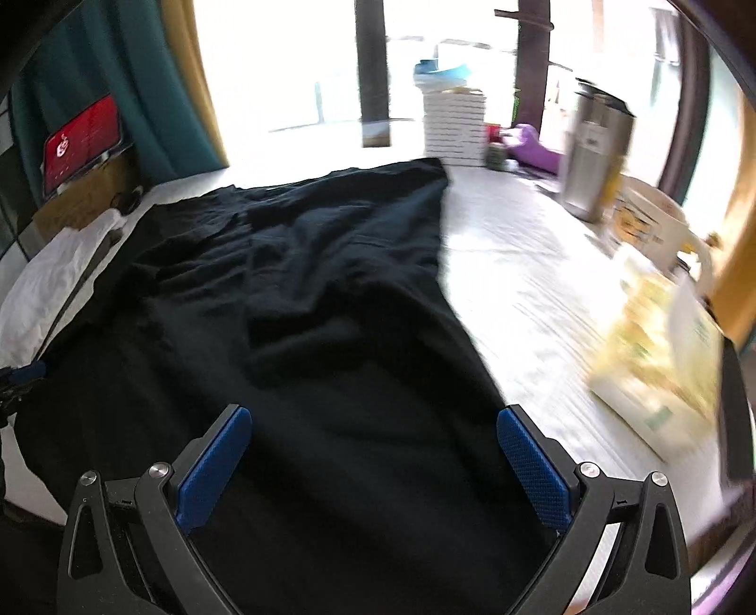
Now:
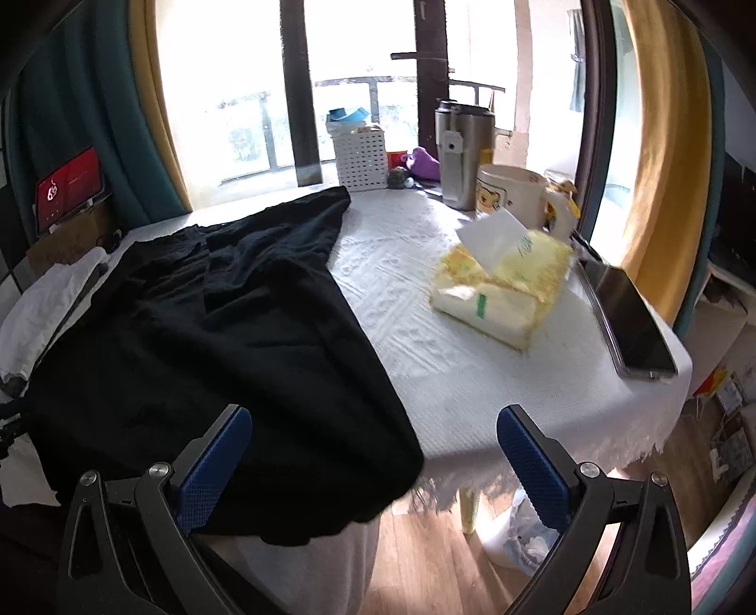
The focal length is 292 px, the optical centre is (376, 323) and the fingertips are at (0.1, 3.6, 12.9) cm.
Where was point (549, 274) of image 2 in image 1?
[713, 376]
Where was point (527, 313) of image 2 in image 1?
[694, 435]
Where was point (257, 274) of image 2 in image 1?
[336, 294]
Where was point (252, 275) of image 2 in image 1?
[326, 293]
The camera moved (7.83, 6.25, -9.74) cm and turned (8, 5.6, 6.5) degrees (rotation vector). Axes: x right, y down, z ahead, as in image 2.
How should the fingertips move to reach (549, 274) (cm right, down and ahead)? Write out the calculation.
Same point in image 1: (713, 376)
Lens distortion: too large to triangulate
Estimated depth: about 19.8 cm
Right of the camera: about 13.6 cm
Down from the camera: about -3.9 cm
From the fingertips = (right, down, depth) - fingertips = (13.6, -3.9, 19.8) - (0.1, 3.6, 12.9) = (13.5, -7.5, 6.9) cm
Between the fingers? no
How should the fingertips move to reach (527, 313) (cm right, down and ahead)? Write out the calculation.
Same point in image 1: (694, 435)
Lens distortion: too large to triangulate
Estimated depth: about 18.6 cm
Right of the camera: about 10.7 cm
Down from the camera: about -0.7 cm
From the fingertips = (right, down, depth) - fingertips = (10.7, -0.7, 18.6) - (0.1, 3.6, 12.9) = (10.6, -4.3, 5.7) cm
Between the fingers? no
